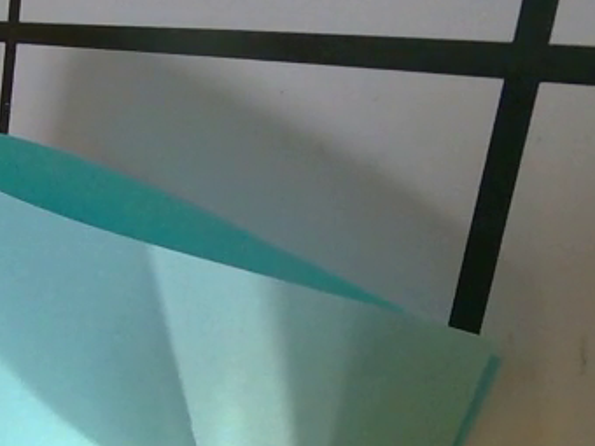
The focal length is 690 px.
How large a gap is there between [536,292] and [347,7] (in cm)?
4.3

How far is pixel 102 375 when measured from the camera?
9.6 centimetres

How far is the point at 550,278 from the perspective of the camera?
7.7cm

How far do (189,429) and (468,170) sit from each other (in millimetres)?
50

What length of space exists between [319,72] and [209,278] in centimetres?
3.1

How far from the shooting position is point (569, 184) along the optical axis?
7.6cm

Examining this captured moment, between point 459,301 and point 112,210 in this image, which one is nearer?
point 459,301

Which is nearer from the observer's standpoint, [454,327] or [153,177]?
[454,327]

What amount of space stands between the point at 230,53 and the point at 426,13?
0.030 m

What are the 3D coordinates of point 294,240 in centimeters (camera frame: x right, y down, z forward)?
(0.0, 0.3, 9.6)

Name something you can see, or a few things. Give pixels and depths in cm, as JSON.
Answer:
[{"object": "paper", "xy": [74, 375], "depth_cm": 9.8}]

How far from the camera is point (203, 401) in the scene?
0.303 feet

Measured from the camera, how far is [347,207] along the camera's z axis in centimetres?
9.2

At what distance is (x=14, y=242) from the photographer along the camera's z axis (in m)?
0.095

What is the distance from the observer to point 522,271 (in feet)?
0.259

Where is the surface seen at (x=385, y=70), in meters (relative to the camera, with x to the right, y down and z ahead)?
(0.011, -0.019, 0.089)

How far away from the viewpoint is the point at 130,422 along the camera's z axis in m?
0.097

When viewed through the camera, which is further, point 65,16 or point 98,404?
point 65,16
